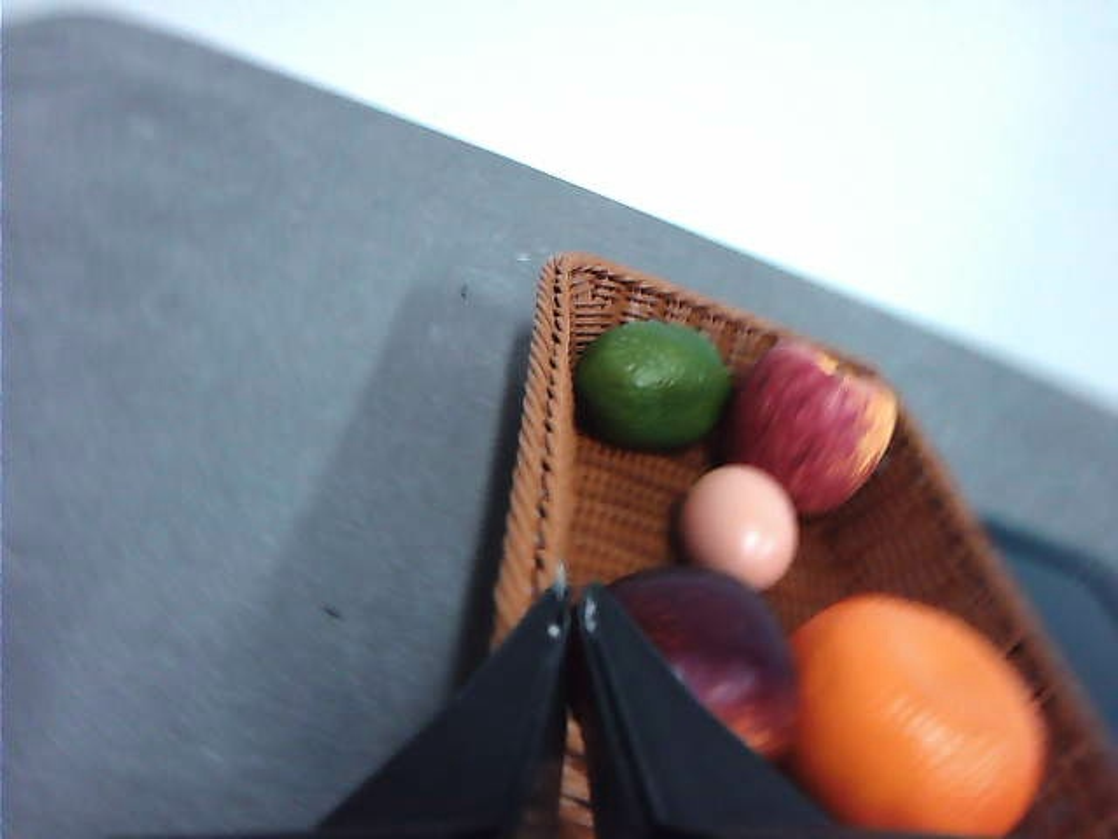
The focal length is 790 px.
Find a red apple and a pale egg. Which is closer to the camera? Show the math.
Red apple: pixel (814, 427), depth ≈ 34.0 cm
Pale egg: pixel (741, 528), depth ≈ 29.5 cm
Depths: 29.5 < 34.0
Closer to the camera: pale egg
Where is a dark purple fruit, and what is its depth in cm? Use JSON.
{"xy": [717, 651], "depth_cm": 20.0}
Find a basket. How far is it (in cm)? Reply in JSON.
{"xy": [605, 507], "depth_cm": 32.8}
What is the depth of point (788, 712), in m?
0.205
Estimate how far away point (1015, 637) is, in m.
0.281
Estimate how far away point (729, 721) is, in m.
0.196
